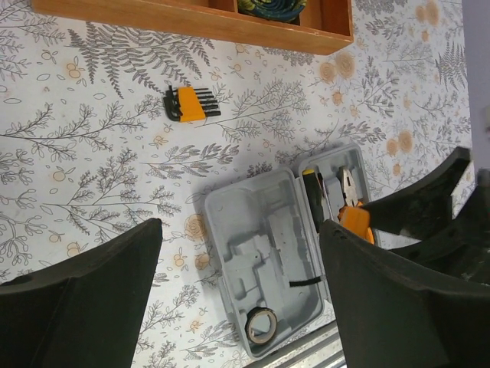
Q: In this image, is the orange-handled pliers less than 30 cm from the tips of the fingers? True or false?
A: True
